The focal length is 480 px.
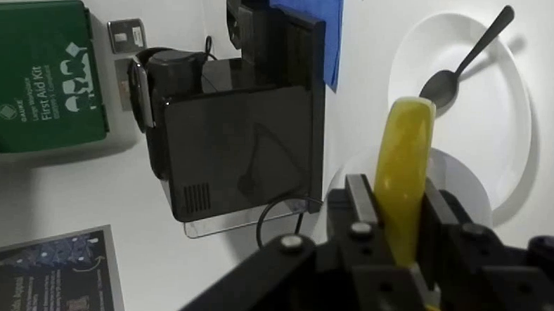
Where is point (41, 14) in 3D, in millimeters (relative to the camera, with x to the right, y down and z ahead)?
(-515, -309, 1070)

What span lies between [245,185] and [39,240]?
0.510 meters

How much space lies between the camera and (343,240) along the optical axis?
4.86 inches

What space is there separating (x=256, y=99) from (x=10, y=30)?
704 millimetres

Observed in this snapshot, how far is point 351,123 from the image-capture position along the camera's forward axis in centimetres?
64.6

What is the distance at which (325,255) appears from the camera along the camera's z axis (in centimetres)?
12.6

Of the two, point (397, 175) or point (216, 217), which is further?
point (216, 217)

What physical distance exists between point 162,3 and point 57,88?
13.38 inches

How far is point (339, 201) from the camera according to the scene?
15.3cm

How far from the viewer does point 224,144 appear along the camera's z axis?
0.676 metres

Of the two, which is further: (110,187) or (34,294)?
(110,187)

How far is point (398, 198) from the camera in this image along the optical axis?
15.1 centimetres

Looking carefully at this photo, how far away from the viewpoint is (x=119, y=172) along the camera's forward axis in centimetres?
122.1

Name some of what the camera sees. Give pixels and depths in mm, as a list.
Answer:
- handle (404, 168): 152 mm

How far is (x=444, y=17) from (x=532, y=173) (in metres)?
0.153

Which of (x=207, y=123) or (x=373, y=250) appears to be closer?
(x=373, y=250)

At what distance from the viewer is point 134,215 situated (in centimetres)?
104.8

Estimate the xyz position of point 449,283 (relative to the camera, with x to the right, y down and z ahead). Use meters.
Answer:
(0.045, 0.034, 0.125)
